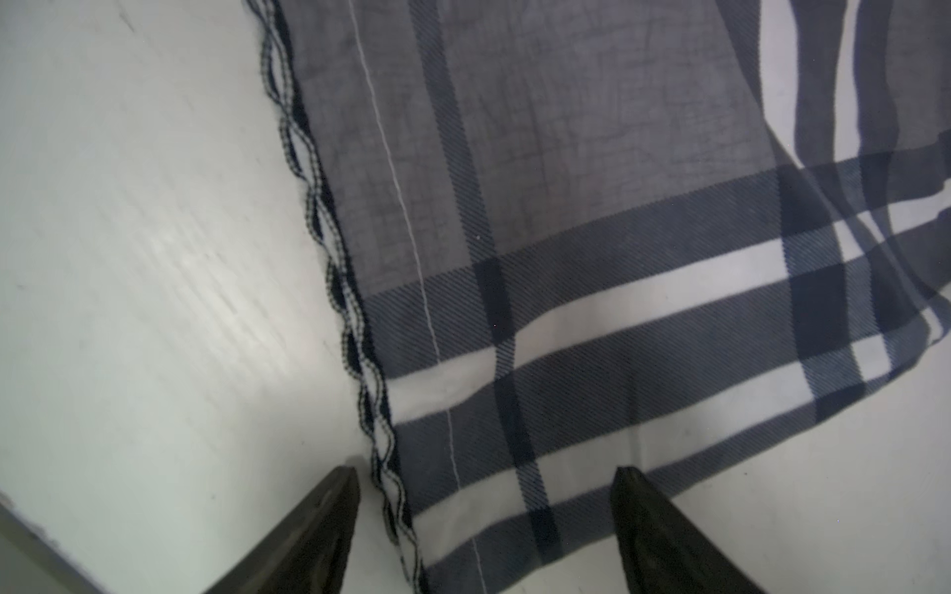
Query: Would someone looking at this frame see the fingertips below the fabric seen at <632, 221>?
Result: yes
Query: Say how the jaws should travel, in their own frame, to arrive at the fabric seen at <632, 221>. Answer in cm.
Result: right: 5, up: 6 and forward: 5
